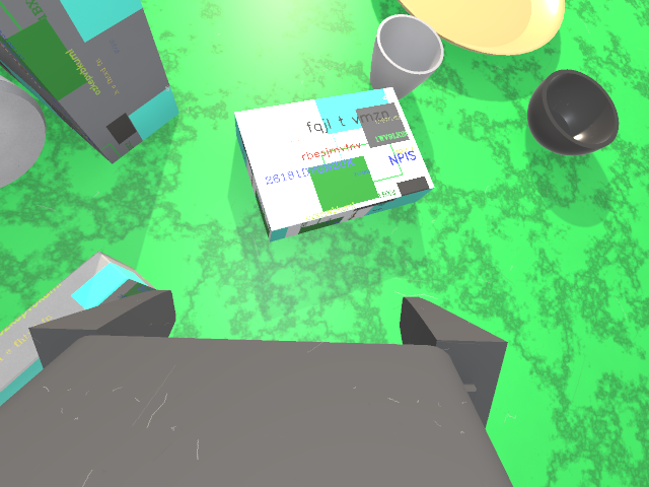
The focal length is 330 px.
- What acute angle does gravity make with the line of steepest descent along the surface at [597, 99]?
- roughly 5°
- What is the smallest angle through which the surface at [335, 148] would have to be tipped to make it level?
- roughly 0°
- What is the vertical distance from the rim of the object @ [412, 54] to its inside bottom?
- roughly 4.0 cm
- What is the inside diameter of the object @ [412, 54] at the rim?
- roughly 5.3 cm
